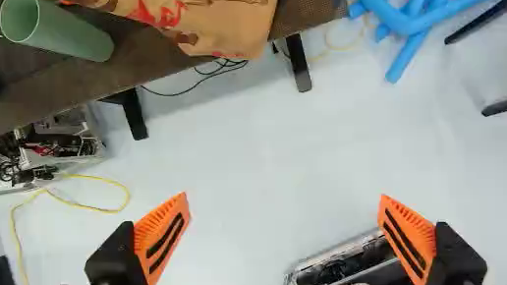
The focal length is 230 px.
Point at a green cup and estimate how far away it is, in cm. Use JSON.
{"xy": [75, 36], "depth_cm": 43.5}
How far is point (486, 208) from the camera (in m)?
1.028
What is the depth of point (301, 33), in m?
1.097
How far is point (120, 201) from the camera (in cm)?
125.2
